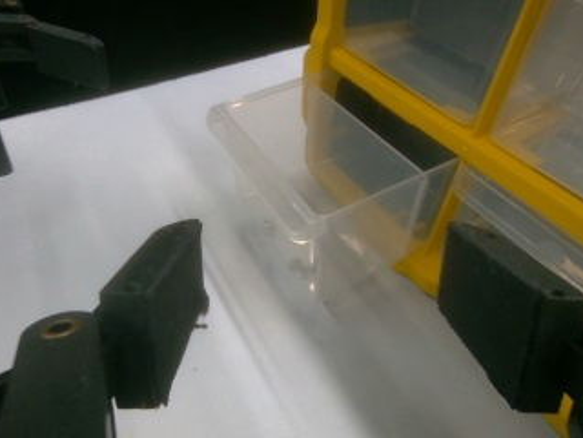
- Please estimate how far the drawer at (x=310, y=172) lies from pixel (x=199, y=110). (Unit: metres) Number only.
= 0.175
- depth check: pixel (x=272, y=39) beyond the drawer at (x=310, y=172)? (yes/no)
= Yes.
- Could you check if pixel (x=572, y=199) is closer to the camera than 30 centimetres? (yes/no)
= Yes.
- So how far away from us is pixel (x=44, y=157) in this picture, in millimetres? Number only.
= 375
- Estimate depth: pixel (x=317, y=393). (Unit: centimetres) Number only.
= 23.0
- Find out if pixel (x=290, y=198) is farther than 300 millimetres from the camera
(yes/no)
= No.
